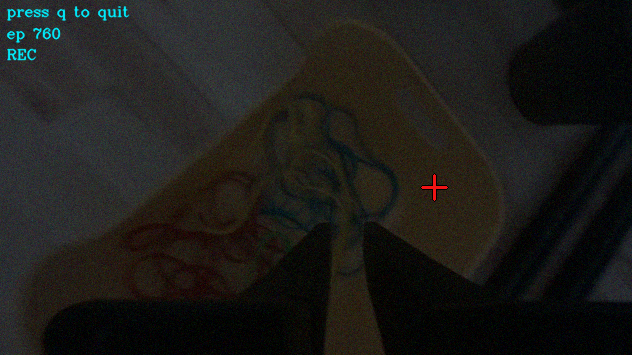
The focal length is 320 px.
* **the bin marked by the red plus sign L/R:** Right.
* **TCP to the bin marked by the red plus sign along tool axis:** 11.4 centimeters.
